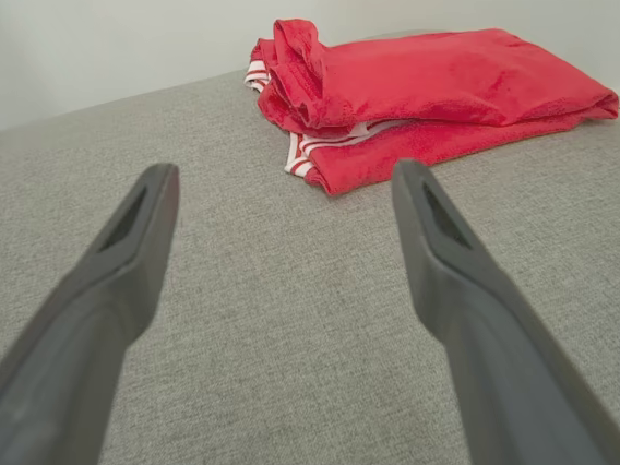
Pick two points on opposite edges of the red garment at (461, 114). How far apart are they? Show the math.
Physical span ≈ 20.4 cm
Endpoints: (259, 104), (581, 120)
Span in the image = √((581 - 259)² + (120 - 104)²) = 322 px
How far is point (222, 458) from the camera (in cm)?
18.2
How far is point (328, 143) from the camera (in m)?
0.310
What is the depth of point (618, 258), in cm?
23.3
